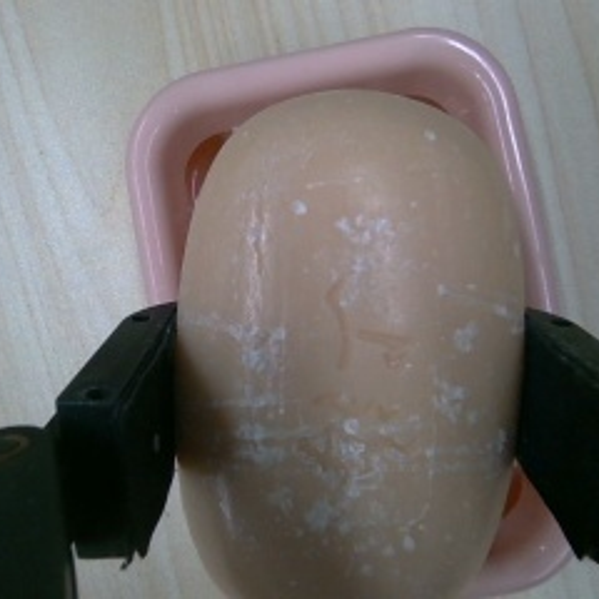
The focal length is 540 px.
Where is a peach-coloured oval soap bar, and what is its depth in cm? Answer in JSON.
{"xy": [350, 343], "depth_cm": 6.9}
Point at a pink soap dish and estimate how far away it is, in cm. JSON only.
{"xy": [430, 66], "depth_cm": 11.6}
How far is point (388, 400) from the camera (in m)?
0.069
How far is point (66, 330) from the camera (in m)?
0.152
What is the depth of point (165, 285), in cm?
11.8
